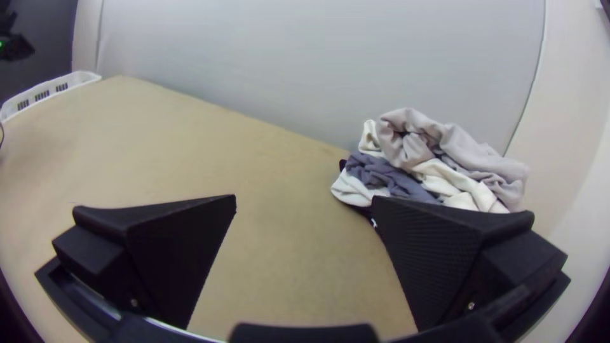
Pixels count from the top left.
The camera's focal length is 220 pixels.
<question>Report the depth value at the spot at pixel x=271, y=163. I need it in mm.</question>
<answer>424</answer>
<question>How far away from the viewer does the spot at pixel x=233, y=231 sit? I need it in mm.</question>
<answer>260</answer>
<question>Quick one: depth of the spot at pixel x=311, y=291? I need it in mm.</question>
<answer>212</answer>
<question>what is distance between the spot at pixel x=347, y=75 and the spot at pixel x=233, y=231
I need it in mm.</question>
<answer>454</answer>
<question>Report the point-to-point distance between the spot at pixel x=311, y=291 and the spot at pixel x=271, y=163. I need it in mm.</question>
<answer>261</answer>
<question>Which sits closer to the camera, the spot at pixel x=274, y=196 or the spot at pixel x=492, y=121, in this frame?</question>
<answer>spot at pixel x=274, y=196</answer>
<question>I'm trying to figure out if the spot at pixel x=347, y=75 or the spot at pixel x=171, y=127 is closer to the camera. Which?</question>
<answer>spot at pixel x=171, y=127</answer>
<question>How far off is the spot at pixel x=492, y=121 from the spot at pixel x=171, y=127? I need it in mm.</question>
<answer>886</answer>
